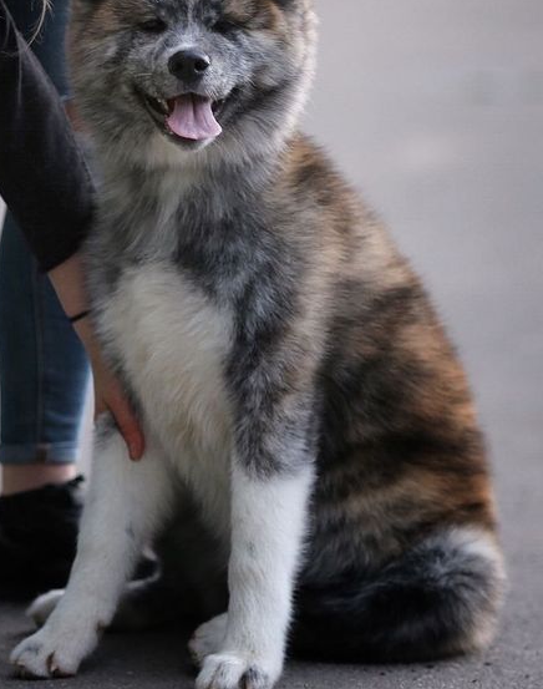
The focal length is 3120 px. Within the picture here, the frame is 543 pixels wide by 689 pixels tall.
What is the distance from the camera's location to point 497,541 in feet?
22.9

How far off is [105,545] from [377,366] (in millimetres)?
701

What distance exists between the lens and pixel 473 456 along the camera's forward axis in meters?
6.98

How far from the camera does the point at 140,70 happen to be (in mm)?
6252

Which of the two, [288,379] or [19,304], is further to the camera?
[19,304]

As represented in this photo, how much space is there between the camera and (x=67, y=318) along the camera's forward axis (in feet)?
24.4

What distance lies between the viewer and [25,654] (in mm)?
6444

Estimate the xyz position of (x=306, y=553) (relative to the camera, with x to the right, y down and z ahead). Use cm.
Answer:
(8, 46, 679)

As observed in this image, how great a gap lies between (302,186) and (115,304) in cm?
49

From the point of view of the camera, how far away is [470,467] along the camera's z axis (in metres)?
6.96

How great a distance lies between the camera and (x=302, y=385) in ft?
20.7

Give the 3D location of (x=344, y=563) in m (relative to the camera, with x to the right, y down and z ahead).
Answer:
(0.16, 0.48, 6.79)

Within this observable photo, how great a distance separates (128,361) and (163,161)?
1.42 feet

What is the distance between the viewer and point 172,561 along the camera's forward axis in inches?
283

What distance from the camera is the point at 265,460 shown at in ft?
20.6

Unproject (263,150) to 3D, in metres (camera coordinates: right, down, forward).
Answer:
(-0.02, -0.41, 6.53)

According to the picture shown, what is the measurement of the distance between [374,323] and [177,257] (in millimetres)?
541

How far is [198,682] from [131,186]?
110 centimetres

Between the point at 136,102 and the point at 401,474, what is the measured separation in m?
1.04

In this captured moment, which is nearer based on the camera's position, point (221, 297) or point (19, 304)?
point (221, 297)
